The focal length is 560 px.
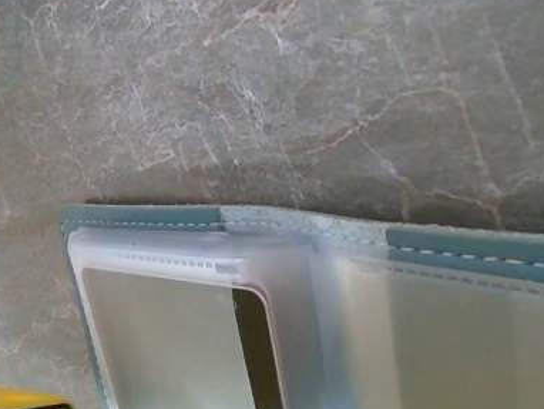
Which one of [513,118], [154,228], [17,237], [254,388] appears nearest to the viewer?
[513,118]

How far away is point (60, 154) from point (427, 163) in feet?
0.330

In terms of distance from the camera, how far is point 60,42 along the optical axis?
0.134 metres

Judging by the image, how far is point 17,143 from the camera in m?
0.160

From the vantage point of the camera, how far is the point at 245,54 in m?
0.101

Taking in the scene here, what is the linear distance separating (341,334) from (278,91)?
4.4cm

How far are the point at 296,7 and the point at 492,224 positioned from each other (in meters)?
0.046

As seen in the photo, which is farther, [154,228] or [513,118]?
[154,228]

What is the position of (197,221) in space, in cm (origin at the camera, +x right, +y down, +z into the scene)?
(-1.6, 0.4, 11.9)

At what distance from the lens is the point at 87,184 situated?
0.143 m

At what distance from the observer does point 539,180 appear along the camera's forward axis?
7.4 cm

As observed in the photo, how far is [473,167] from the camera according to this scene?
0.260 ft

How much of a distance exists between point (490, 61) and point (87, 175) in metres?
0.101

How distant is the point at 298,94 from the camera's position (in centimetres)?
9.6

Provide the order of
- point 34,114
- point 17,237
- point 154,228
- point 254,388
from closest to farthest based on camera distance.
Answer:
point 254,388, point 154,228, point 34,114, point 17,237

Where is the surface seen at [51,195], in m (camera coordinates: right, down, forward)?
(-0.060, -0.002, 0.156)

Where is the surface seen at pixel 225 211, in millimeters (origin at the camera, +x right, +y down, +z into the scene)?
(-9, 2, 113)

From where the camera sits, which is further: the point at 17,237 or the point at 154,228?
the point at 17,237

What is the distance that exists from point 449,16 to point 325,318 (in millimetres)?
54

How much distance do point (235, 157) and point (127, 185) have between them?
0.119 ft

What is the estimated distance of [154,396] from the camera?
0.130 meters

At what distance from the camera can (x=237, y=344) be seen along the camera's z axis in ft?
0.333

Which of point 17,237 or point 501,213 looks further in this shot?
point 17,237
